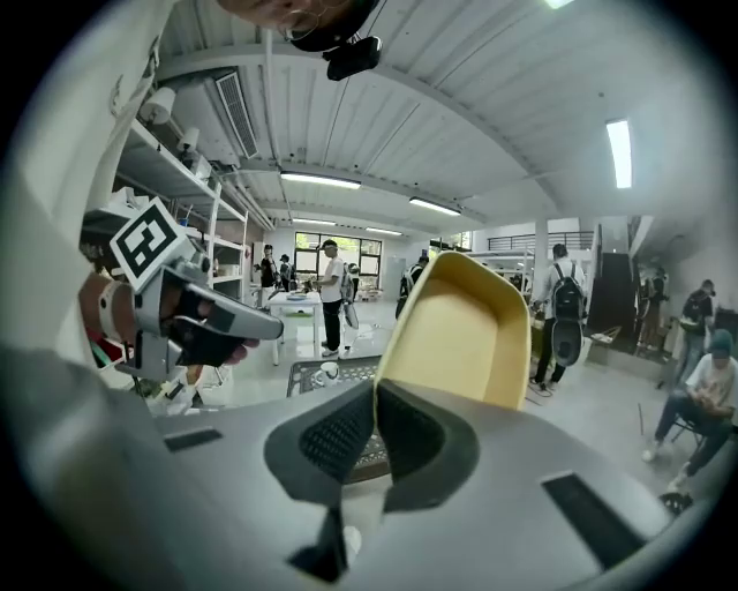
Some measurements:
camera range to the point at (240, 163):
1.96 meters
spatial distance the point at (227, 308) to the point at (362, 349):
2.55 meters
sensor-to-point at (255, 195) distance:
3.48 meters
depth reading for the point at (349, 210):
4.56 meters
